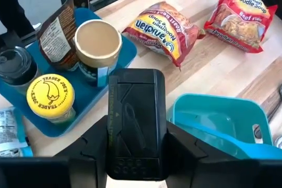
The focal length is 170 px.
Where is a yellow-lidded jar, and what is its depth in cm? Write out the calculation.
Pixel: (49, 94)
Opposite edges: (26, 99), (74, 97)
Size in the image = sqrt((74 - 26)^2 + (99 - 97)^2) = 48 px
Actual size: about 4.9 cm
Distance from the camera = focal length * actual size / size in the image = 170 * 4.9 / 48 = 17.4 cm
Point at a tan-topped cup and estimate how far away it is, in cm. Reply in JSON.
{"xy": [99, 40], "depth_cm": 21.0}
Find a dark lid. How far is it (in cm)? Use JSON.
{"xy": [14, 63], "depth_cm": 19.0}
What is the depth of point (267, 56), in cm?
38.4
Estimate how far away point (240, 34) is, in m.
0.350
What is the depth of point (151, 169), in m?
0.076
